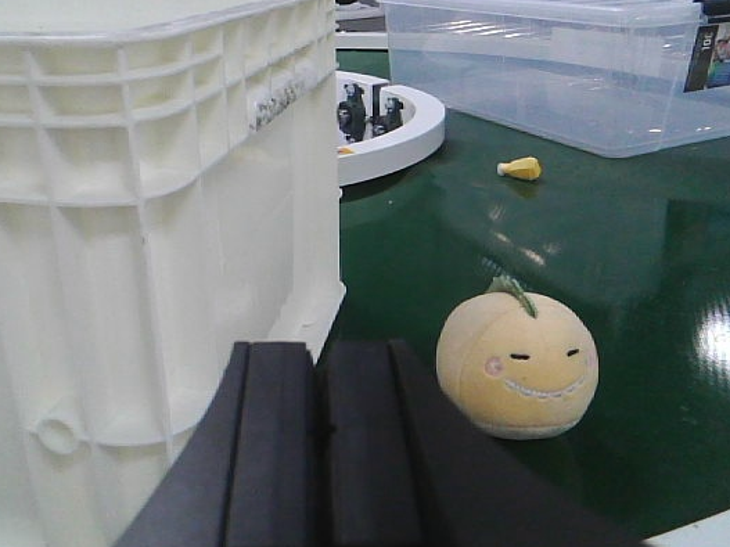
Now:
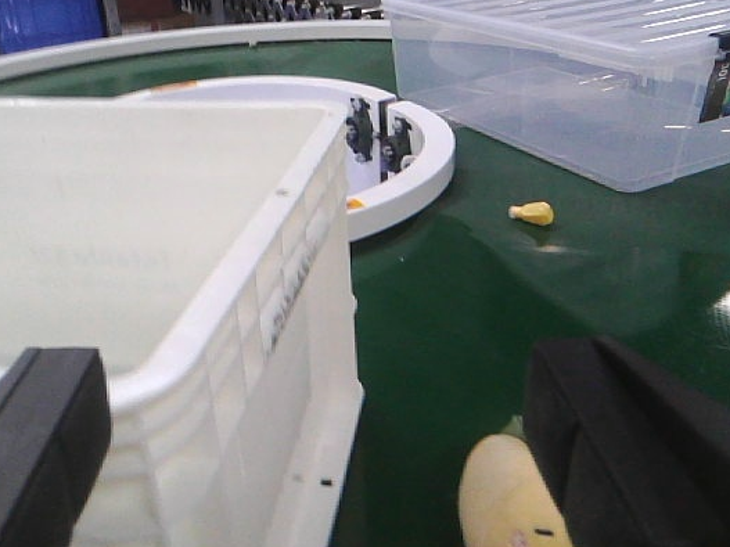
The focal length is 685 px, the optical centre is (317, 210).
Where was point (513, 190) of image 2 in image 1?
[501, 155]
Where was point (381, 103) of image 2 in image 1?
[375, 86]
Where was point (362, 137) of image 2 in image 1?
[354, 122]
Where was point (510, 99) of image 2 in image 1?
[500, 77]
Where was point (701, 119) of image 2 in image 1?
[686, 89]
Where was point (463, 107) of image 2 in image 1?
[456, 96]
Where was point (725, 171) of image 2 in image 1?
[709, 145]
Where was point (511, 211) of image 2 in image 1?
[500, 168]
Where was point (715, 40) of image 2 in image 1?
[698, 5]
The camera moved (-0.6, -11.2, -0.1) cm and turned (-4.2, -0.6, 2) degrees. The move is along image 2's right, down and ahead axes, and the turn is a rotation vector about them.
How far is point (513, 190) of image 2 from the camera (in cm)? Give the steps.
Same point in image 1: (501, 155)
Lens distortion: small
Without the rotation = (501, 155) rotated by (4.2, 0.6, -2) degrees = (507, 97)
Disparity in y = 97 - 190 = -93 px
Pixels from centre = 97 - 210 = -113 px
Depth = (focal length * move down - pixels from centre * move ahead) / disparity = (685 * (-11.2) - (-113) * (-0.1)) / (-93) = (-7672 - 11.3) / (-93) = -7683.3 / (-93) = 82.6 cm
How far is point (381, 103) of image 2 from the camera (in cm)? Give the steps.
Same point in image 1: (375, 86)
Lens distortion: small
Without the rotation = (375, 86) rotated by (4.2, 0.6, -2) degrees = (378, 31)
Disparity in y = 31 - 103 = -72 px
Pixels from centre = 31 - 210 = -179 px
Depth = (focal length * move down - pixels from centre * move ahead) / disparity = (685 * (-11.2) - (-179) * (-0.1)) / (-72) = (-7672 - 17.9) / (-72) = -7689.9 / (-72) = 106.8 cm
